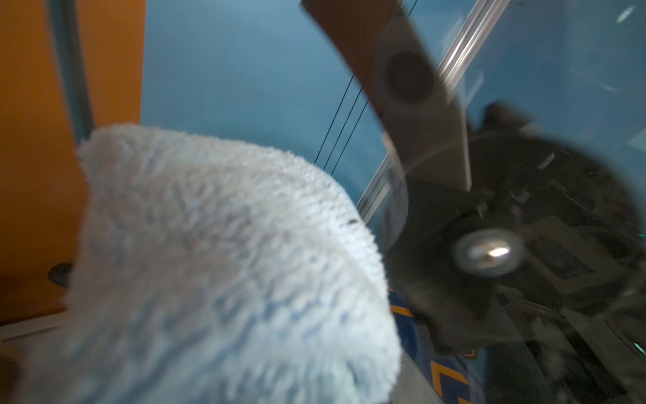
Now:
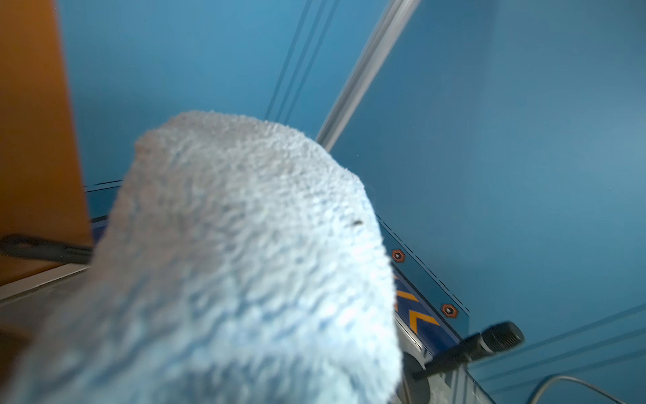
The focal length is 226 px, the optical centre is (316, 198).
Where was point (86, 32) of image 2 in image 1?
[162, 93]
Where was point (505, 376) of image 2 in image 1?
out of view
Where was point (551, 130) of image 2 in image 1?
out of view
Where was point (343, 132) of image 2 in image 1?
[388, 193]
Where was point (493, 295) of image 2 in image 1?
out of view
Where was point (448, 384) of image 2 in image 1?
out of view
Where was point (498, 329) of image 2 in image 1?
out of view
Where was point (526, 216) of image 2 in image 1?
out of view
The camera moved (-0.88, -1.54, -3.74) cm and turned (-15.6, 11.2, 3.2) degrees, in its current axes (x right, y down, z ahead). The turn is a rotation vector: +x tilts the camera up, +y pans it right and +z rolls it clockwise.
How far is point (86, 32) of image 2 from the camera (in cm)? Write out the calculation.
Match in image 1: (162, 93)
Lens distortion: small, but non-square pixels can throw off triangulation
Depth by eye ≈ 24.1 cm
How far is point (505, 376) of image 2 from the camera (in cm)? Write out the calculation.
Match in image 1: out of view, so can't triangulate
Depth by eye ≈ 61.3 cm
